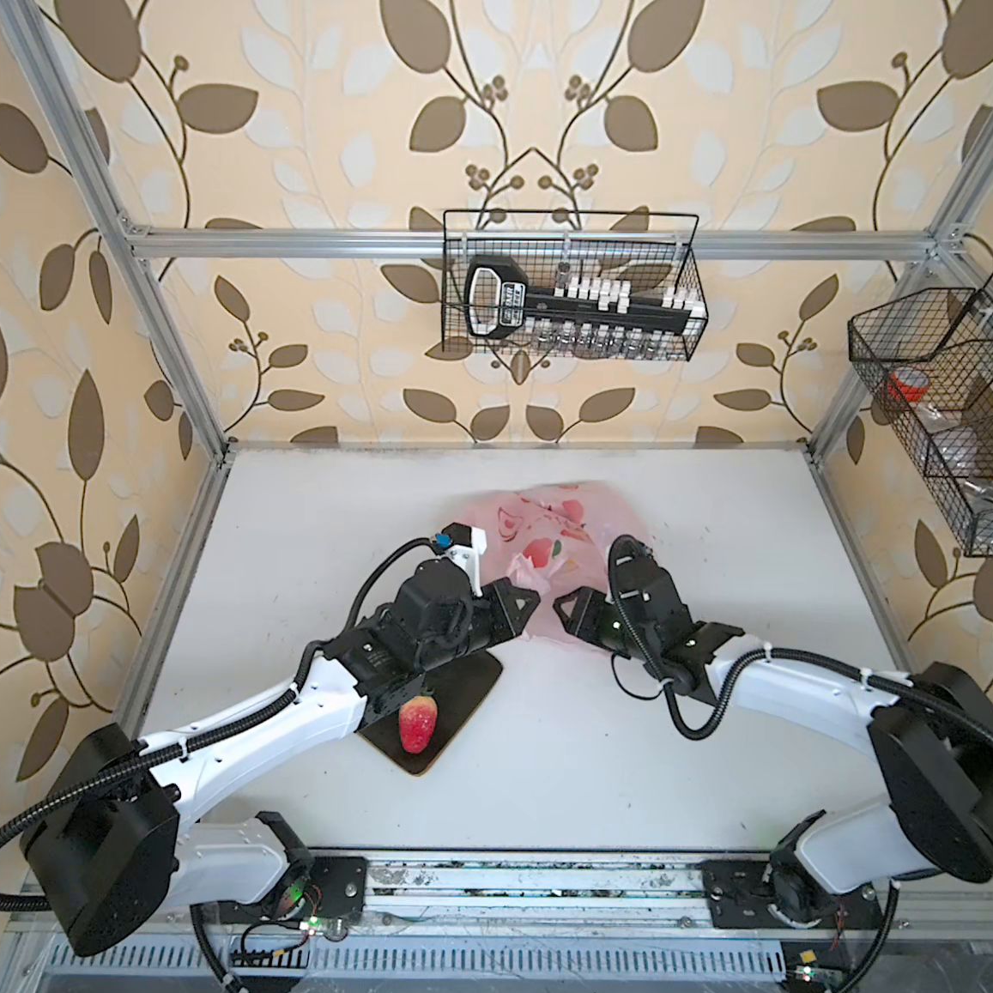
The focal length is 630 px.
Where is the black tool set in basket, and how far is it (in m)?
(500, 301), 0.860 m
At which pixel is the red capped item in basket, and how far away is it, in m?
(910, 383), 0.895 m
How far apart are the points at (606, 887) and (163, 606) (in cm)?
80.8
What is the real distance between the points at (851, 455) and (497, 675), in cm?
80.4
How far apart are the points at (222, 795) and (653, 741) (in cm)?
60.7
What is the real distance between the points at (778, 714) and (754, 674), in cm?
4.1
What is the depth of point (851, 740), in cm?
50.7
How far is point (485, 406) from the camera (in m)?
1.202
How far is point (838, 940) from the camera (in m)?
0.719
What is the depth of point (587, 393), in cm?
117.4
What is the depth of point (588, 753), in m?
0.871
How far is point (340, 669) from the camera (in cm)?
57.4
